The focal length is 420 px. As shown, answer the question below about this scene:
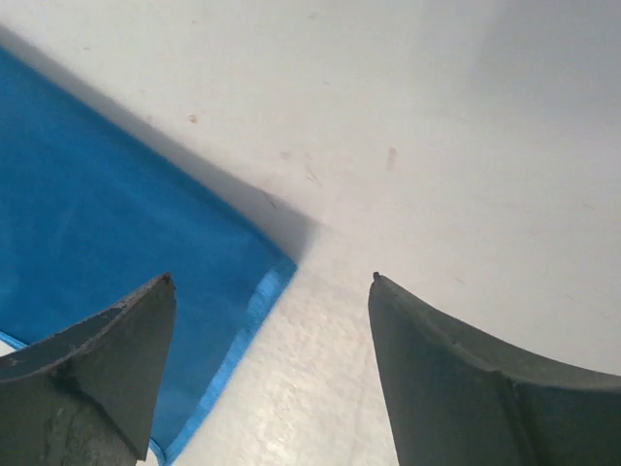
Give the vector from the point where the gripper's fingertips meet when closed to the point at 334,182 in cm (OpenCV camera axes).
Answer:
(2.6, -4.2, 6.1)

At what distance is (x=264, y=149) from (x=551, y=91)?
126 mm

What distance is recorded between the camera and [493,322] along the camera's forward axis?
21.4 cm

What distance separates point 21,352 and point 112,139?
19.1 cm

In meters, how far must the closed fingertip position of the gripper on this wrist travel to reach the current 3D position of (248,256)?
0.09

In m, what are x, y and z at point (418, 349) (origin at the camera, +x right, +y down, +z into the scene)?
(0.025, 0.027, 0.100)

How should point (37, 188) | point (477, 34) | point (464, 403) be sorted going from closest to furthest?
point (464, 403) → point (477, 34) → point (37, 188)

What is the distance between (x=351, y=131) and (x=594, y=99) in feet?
0.31

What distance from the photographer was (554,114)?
173mm

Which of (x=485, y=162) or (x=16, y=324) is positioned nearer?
(x=485, y=162)

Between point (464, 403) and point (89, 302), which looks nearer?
point (464, 403)

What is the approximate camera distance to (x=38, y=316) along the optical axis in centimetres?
32.1

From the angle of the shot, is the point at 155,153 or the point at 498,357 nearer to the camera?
the point at 498,357

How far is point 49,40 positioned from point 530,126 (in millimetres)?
253

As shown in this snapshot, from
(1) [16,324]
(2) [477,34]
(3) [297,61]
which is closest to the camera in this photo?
(2) [477,34]

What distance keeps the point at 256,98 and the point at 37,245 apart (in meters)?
0.21

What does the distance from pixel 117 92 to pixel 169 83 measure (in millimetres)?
35

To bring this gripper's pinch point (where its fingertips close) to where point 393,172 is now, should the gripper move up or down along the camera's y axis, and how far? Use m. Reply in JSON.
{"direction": "up", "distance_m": 0.045}

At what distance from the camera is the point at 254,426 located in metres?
0.29

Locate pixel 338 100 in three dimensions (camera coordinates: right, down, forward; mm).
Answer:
(12, -61, 195)

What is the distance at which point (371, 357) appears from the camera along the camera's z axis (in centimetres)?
24.3

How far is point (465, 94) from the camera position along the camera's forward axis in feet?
0.59

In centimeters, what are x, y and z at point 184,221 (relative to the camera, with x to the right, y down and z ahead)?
(-7.4, -0.7, 24.1)

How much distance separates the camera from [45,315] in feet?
1.04

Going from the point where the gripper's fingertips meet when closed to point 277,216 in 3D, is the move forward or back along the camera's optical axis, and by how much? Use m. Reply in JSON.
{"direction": "forward", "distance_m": 0.078}

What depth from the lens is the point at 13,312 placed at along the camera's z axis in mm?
326

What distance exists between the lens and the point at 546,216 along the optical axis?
0.19 metres
